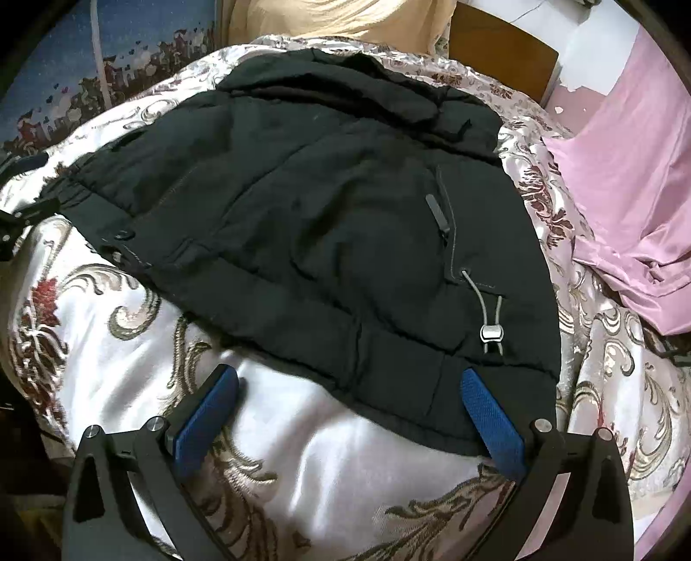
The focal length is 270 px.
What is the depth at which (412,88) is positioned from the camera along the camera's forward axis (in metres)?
0.333

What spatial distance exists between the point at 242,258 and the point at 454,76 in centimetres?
103.8

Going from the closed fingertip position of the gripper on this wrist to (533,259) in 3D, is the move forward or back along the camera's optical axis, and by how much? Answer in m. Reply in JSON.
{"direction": "forward", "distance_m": 0.031}

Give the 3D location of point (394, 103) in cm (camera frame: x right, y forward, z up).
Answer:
(6.6, 29.5, 25.9)

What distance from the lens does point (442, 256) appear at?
165mm

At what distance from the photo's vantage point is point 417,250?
0.158 m

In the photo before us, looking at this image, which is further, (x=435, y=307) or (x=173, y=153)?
(x=173, y=153)

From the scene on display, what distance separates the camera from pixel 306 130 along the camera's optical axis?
0.257 metres

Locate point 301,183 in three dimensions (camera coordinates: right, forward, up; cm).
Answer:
(-3.2, 17.8, 7.8)

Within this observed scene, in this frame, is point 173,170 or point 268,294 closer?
point 268,294

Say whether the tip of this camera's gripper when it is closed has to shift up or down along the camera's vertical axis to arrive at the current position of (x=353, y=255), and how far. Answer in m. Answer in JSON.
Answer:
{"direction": "up", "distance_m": 0.056}

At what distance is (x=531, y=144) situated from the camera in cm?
45.6

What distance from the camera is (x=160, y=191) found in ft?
0.501

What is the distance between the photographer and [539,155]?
43.9 cm

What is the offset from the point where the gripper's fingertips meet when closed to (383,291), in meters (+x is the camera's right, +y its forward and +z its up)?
(0.018, 0.006, 0.037)

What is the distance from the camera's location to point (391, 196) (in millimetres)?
175

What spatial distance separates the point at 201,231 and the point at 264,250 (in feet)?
0.141

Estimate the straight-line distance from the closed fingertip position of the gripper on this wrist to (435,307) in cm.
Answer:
5.5

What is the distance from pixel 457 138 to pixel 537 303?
287 mm

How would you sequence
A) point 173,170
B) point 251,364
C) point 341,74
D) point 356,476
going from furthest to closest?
point 341,74, point 173,170, point 251,364, point 356,476

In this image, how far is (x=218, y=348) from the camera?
105 millimetres

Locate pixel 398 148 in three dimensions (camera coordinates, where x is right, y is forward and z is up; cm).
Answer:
(5.4, 24.6, 15.0)

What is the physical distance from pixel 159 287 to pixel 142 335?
2.5cm

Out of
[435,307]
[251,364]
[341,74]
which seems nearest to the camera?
[251,364]

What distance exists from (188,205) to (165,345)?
0.112 m

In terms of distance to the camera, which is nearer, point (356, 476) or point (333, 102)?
point (356, 476)
